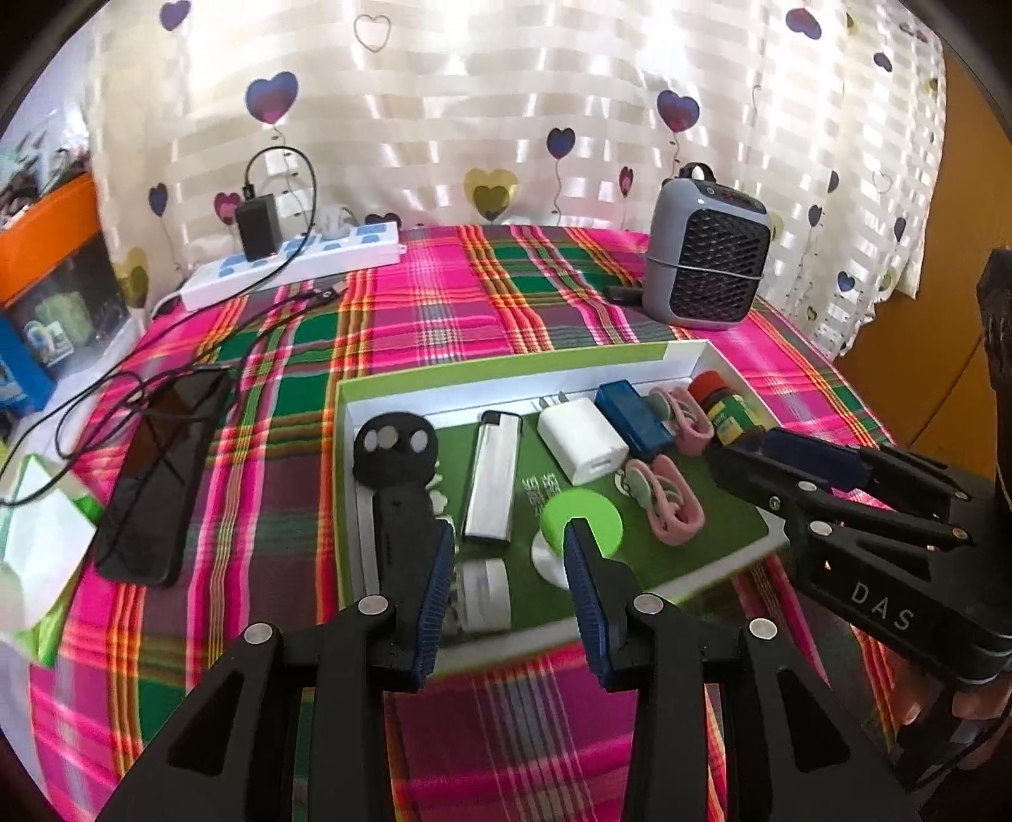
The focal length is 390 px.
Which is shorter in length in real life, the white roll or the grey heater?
the white roll
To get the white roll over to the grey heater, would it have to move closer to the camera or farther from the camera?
farther
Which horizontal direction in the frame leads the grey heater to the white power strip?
left
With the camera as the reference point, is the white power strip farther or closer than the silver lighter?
farther
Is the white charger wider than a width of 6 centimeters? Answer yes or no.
no
